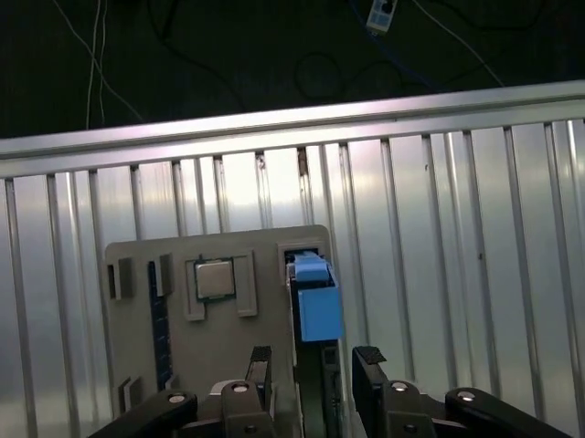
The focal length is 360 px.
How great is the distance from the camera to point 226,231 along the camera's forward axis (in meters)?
0.345

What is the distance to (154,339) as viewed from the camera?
30.7cm

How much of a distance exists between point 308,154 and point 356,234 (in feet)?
0.293

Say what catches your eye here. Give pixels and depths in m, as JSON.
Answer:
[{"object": "disk", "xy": [315, 306], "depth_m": 0.183}, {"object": "grey plastic fixture tray", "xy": [239, 247], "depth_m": 0.334}]

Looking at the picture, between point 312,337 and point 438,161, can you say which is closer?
point 312,337

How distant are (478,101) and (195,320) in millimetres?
338

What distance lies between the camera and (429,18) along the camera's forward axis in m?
1.197

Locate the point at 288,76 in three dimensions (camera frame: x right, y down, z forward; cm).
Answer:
(-0.6, -48.3, 118.7)

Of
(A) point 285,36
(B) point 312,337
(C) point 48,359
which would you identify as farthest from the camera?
(A) point 285,36

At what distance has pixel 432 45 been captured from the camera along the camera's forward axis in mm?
1197

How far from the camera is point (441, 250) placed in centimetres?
34.7

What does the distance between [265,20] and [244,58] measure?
0.145 meters

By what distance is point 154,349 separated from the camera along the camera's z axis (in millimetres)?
306

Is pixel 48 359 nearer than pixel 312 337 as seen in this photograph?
No

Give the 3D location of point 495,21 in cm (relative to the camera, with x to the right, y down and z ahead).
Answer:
(69.1, -67.9, 120.5)

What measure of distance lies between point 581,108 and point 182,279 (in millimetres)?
413

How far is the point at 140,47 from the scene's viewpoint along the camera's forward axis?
118.6cm

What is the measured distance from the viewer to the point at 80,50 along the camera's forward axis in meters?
1.191
